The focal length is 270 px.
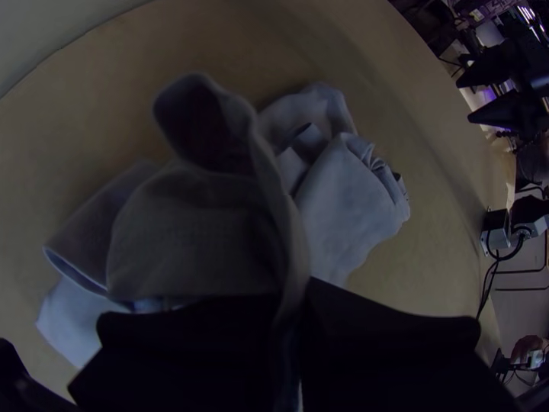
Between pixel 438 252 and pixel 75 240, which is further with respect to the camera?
pixel 438 252

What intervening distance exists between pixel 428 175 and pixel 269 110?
0.934 ft

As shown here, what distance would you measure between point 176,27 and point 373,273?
38.1cm

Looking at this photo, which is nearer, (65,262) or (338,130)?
(65,262)

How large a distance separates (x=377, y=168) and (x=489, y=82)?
0.246m

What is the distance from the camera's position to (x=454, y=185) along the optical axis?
1.327 feet

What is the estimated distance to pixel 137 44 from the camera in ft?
0.740

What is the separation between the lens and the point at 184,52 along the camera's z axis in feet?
0.809

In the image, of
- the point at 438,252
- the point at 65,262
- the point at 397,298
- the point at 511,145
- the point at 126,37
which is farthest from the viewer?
the point at 511,145

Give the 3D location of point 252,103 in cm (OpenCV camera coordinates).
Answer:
(-2.4, -11.0, 26.8)

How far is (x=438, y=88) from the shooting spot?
1.497 ft

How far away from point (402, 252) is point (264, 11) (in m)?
0.390

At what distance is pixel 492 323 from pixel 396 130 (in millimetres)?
533

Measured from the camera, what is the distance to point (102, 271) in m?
0.171

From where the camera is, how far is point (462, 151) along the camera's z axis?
44.4 cm

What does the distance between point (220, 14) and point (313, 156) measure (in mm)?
239

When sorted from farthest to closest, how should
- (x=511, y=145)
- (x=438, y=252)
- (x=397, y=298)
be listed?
(x=511, y=145)
(x=438, y=252)
(x=397, y=298)

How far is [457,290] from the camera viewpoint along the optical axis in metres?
0.363

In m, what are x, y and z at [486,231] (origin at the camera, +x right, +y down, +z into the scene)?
(0.440, 0.053, 0.419)

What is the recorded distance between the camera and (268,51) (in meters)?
0.290

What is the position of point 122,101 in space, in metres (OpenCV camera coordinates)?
(-0.151, -0.103, 0.213)

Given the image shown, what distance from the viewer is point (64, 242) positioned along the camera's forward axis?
0.164m

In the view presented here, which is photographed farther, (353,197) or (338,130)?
(338,130)
